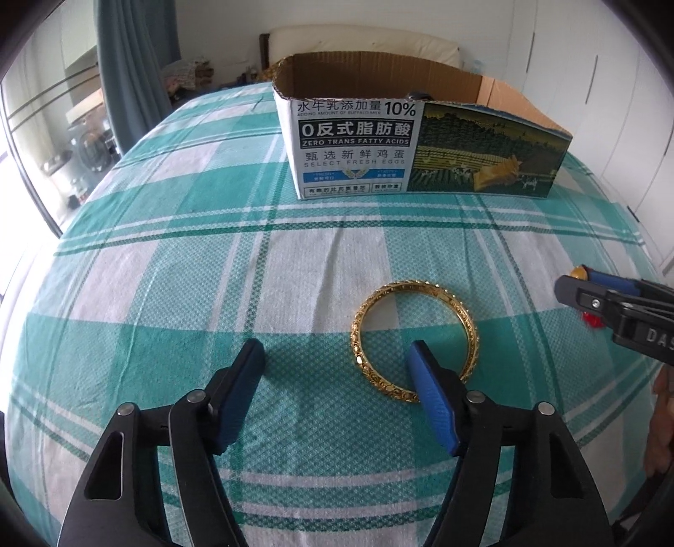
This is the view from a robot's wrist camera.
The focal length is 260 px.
cut-down carton pixel: (358, 143)
the spot at (393, 159) ↔ the spot at (167, 120) distance: 51.6cm
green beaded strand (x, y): no green beaded strand visible
the spot at (231, 136) distance from viewpoint: 28.1cm
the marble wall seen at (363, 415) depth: can't see any marble wall
